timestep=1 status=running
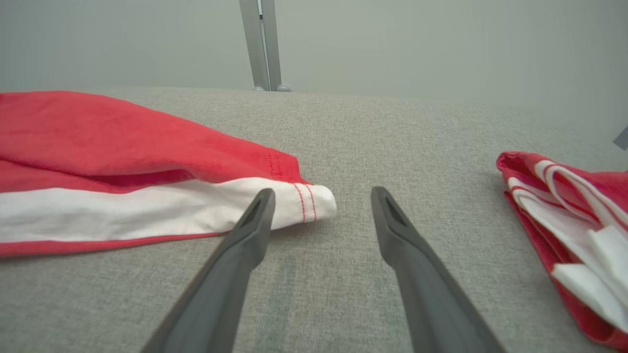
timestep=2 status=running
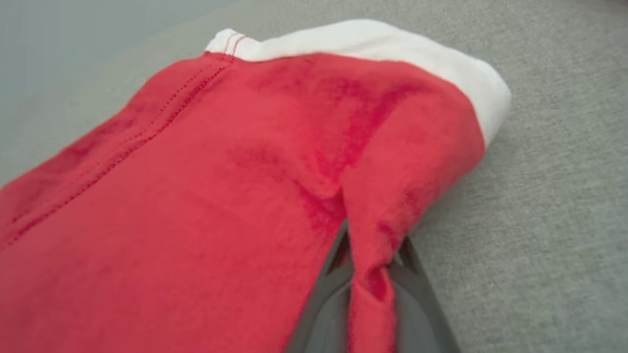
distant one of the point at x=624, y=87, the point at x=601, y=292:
the point at x=624, y=87
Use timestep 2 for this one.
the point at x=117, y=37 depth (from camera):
30.0 in
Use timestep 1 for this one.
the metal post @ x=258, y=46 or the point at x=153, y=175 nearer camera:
the point at x=153, y=175
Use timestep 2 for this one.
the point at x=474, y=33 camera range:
6.6 in
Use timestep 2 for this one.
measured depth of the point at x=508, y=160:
4.6 in
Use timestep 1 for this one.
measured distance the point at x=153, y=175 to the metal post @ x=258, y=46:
20.9 in
